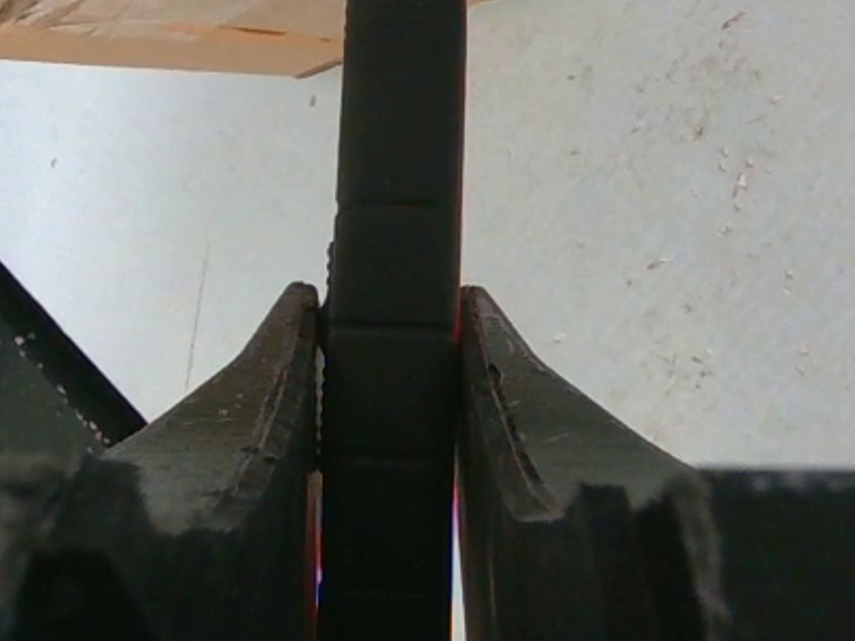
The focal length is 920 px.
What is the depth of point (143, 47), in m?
0.211
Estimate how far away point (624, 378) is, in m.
0.239
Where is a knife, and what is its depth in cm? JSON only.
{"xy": [399, 111], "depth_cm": 11.7}
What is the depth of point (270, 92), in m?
0.294
